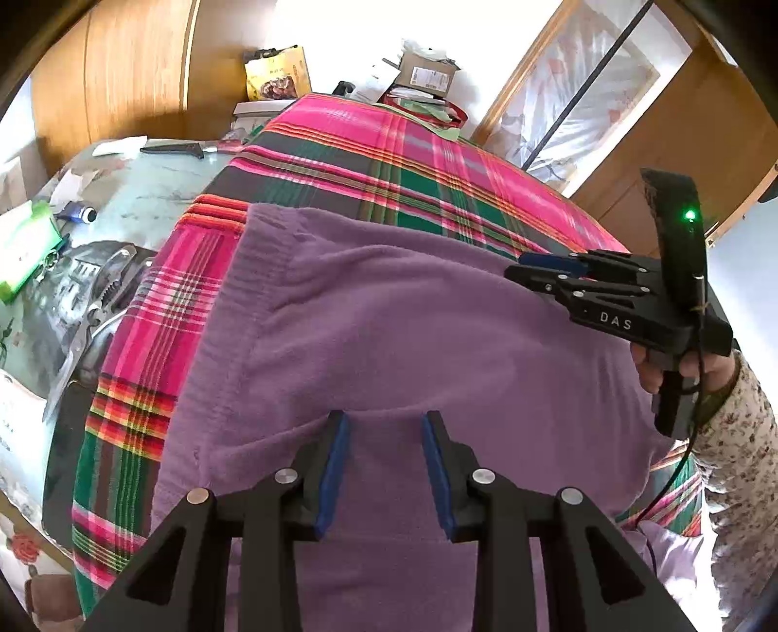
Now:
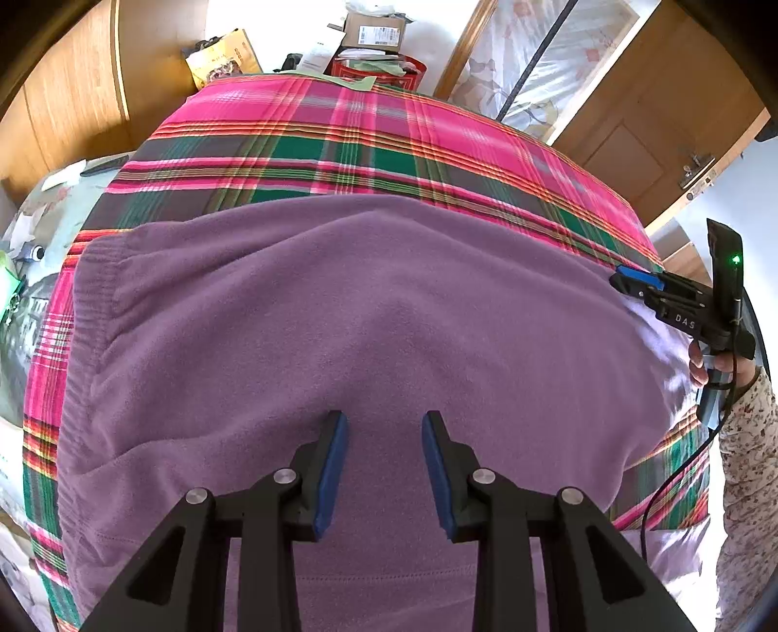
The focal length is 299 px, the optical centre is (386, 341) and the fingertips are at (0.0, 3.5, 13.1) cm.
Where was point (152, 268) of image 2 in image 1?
[334, 249]
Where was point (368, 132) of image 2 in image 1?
[466, 182]
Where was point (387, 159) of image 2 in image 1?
[485, 211]
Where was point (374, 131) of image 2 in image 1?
[469, 182]
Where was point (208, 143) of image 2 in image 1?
[336, 154]
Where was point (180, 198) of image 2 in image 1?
[326, 197]
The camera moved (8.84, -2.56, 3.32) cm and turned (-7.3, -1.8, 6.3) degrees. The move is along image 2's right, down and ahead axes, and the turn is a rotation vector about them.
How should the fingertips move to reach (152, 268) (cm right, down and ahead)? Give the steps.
Same point in image 1: (334, 249)
Lens distortion: too large to triangulate
Estimated depth ≈ 11.2 cm
Right of the camera ≈ -11.6 cm
Down from the camera ≈ -3.6 cm
Offset = (right, down, depth) − fingertips = (-11.6, -3.6, 11.2) − (0.0, 3.5, 13.1) = (-11.6, -7.1, -1.9) cm
Would the fingertips close on that exact spot? no
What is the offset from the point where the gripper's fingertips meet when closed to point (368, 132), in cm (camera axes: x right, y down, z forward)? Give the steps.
Same point in image 1: (466, 182)
Lens distortion: too large to triangulate
Estimated depth ≈ 22.0 cm
Right of the camera ≈ -1.6 cm
Down from the camera ≈ -18.7 cm
Offset = (right, down, depth) − fingertips = (-1.6, -18.7, 22.0) − (0.0, 3.5, 13.1) = (-1.6, -22.2, 8.9) cm
Would the fingertips close on that exact spot? no
